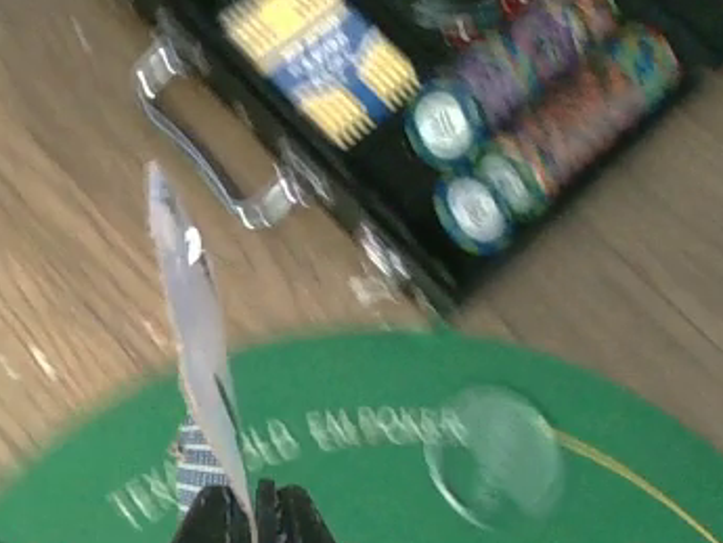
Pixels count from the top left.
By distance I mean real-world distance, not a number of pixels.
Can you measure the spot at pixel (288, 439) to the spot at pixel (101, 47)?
roughly 23.0 cm
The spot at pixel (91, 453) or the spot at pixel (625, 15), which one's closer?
the spot at pixel (91, 453)
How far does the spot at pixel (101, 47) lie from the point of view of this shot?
roughly 42.4 cm
